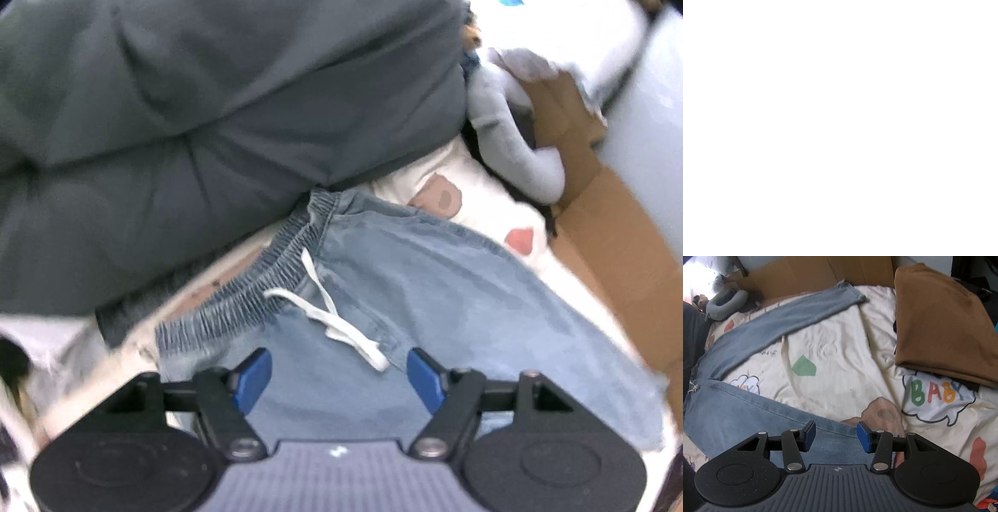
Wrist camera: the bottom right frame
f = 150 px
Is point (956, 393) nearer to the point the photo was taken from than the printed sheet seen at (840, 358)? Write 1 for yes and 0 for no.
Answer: 1
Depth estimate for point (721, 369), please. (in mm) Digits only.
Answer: 442
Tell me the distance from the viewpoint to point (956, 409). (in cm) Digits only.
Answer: 21.9
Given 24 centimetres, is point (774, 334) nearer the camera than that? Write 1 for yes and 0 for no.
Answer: 0
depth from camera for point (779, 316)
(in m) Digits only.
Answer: 0.469
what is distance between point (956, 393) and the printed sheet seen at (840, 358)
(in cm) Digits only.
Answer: 26.4
